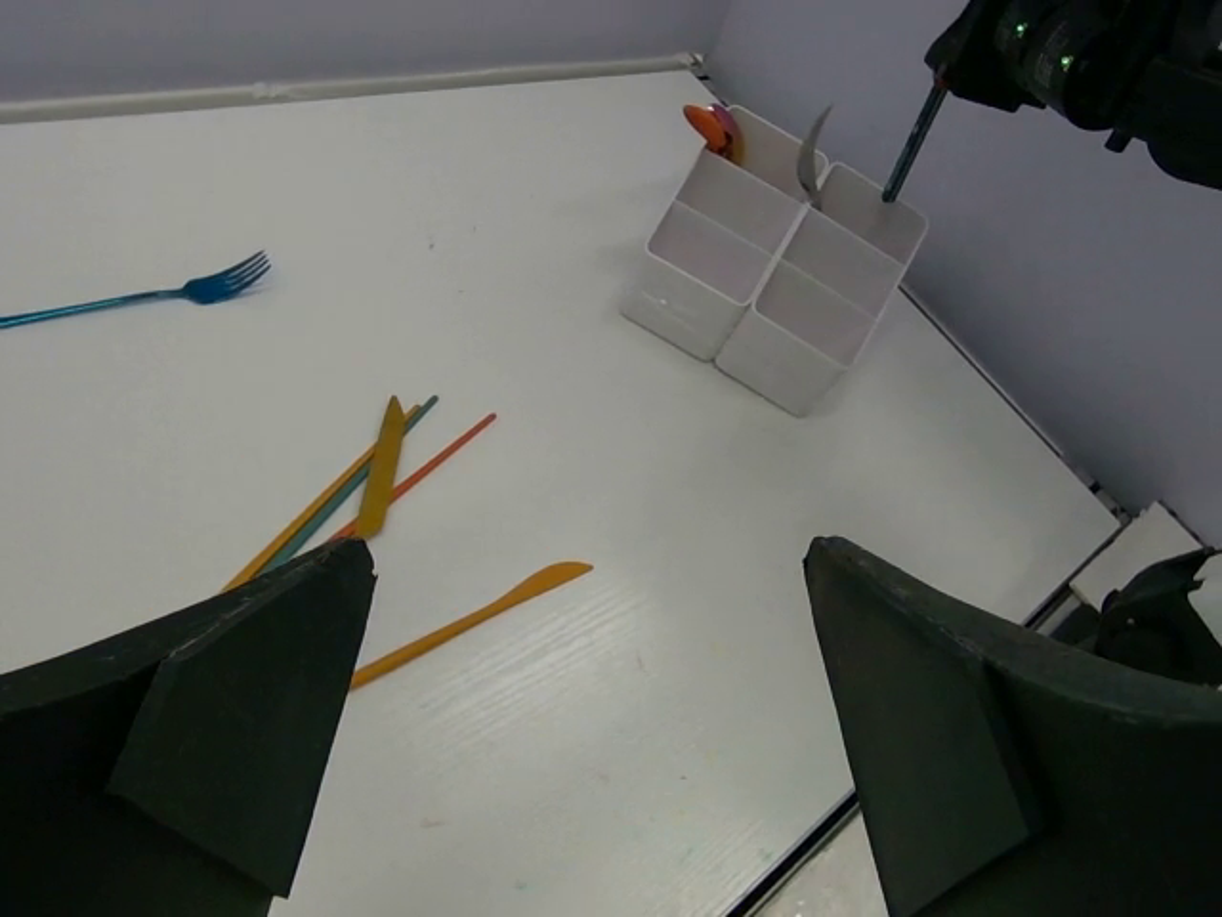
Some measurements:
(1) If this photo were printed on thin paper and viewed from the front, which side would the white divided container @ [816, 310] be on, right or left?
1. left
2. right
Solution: 2. right
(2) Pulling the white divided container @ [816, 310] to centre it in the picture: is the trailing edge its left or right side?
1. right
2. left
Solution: 1. right
